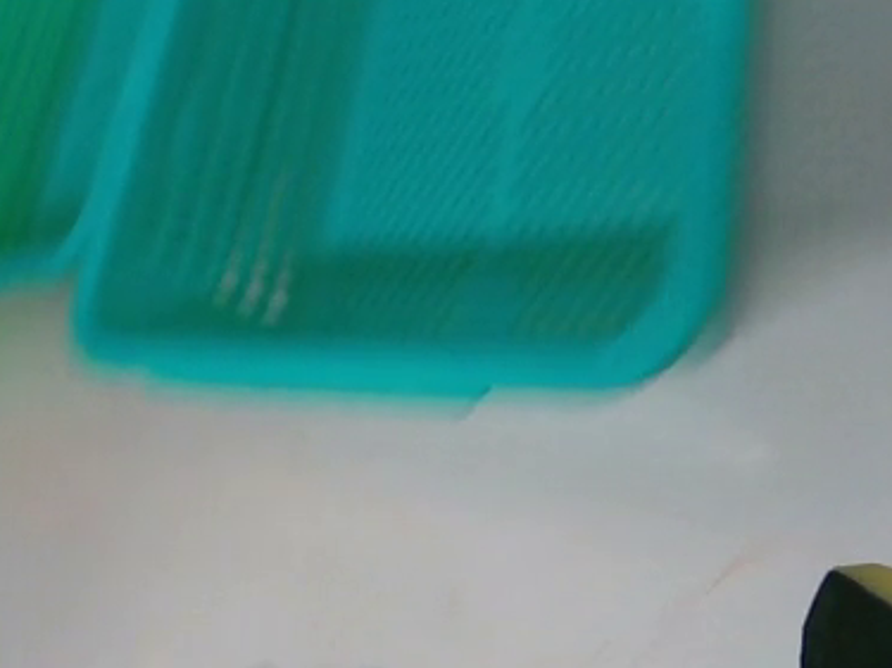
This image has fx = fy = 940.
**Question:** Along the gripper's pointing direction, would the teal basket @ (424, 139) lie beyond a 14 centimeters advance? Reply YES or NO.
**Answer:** YES

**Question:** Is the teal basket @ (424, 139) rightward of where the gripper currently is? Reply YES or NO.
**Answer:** YES

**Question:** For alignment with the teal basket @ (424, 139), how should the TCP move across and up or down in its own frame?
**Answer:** right: 2.5 centimeters and down: 6.8 centimeters

